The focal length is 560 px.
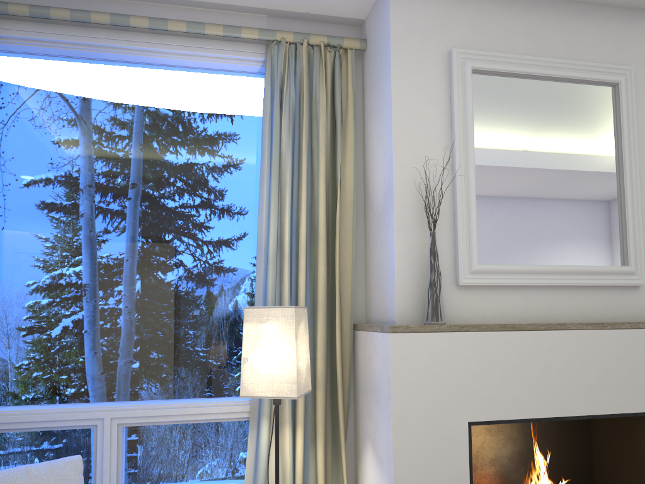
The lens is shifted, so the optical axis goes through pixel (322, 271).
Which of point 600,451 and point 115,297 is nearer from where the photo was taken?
point 115,297

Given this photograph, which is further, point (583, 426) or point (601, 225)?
point (583, 426)

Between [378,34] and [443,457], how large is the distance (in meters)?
1.70

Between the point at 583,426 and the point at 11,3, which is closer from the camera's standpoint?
the point at 11,3

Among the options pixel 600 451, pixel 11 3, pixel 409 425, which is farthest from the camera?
pixel 600 451

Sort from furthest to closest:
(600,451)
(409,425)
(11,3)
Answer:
(600,451)
(11,3)
(409,425)

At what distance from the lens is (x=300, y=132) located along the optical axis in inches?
94.1

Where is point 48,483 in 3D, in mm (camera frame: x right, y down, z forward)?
(-862, 665, 1753)

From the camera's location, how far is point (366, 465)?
225cm

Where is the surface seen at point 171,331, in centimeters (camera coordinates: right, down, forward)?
(-64, 25, 236)

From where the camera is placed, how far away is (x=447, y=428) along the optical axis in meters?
2.00

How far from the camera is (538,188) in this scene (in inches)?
89.1

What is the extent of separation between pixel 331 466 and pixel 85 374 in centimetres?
108

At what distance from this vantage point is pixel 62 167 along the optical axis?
2.32 metres

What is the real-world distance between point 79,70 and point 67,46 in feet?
0.33

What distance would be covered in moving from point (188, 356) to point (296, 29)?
5.01ft

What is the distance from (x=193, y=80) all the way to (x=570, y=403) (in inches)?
80.8

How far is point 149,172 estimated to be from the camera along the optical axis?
2.39 meters

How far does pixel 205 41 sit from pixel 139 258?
97 cm

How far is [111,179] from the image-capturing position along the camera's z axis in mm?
2358

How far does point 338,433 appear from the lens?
93.4 inches

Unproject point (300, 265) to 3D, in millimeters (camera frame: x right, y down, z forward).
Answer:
(-93, -29, 2326)

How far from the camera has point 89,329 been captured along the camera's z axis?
229cm
